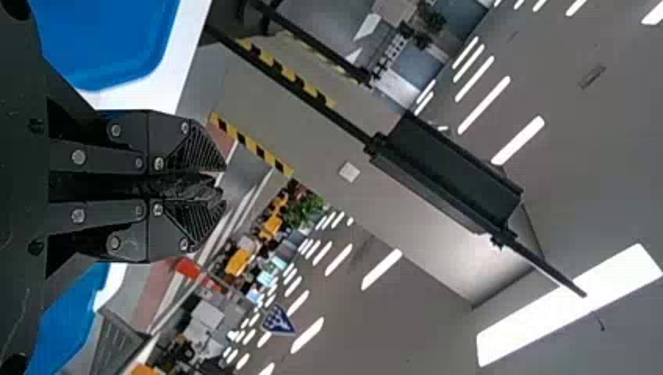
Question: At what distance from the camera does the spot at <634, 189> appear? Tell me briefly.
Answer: Close to 7.2 feet.

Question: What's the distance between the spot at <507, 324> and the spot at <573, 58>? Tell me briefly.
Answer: It comes to 11.9 feet.

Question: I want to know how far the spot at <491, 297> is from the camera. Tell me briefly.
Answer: Somewhere near 9.0 feet.

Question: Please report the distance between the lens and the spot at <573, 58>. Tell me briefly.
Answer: Roughly 13.7 feet.

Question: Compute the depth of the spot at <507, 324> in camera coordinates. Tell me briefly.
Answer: The spot at <507, 324> sits about 7.7 feet away.

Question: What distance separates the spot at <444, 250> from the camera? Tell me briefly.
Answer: Somewhere near 8.7 feet.

